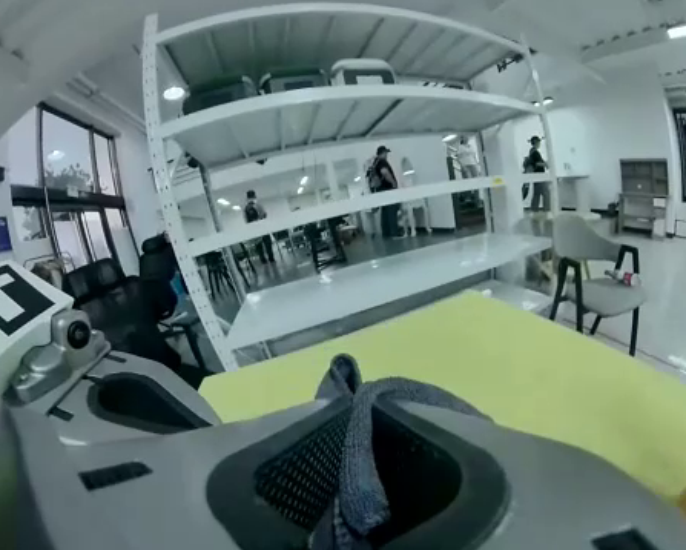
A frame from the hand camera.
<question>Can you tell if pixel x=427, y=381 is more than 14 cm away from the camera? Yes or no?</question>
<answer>Yes</answer>
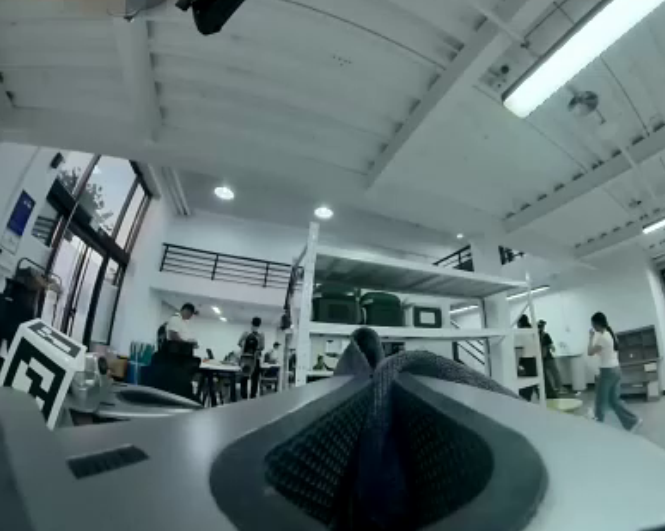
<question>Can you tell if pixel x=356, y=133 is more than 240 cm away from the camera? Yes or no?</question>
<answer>No</answer>
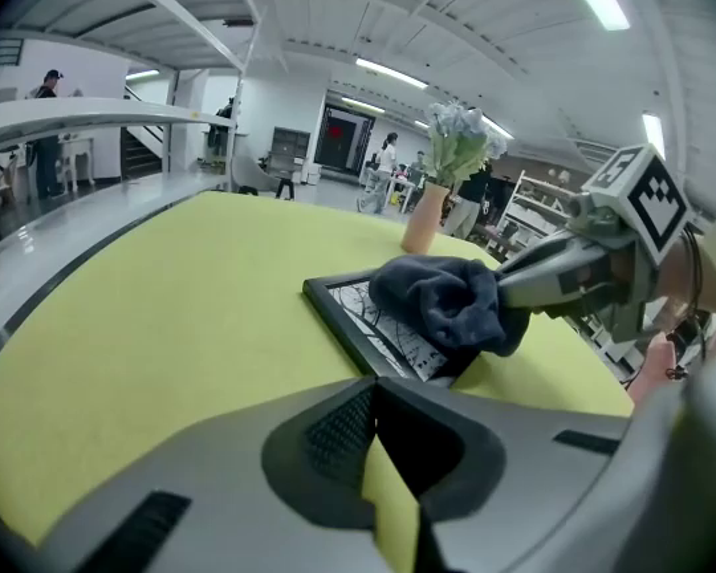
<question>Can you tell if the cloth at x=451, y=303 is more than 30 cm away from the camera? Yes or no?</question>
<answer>No</answer>
